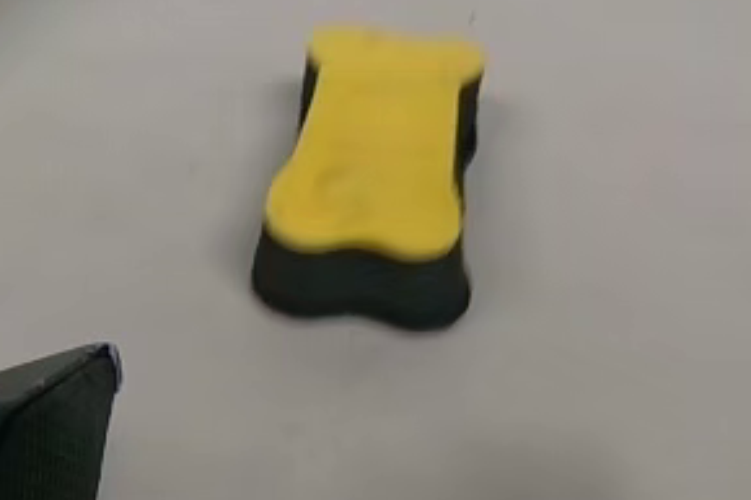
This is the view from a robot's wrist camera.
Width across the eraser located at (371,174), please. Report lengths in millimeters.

About 32 mm across.

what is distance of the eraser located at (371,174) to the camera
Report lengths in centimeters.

The camera is 17 cm from the eraser located at (371,174).

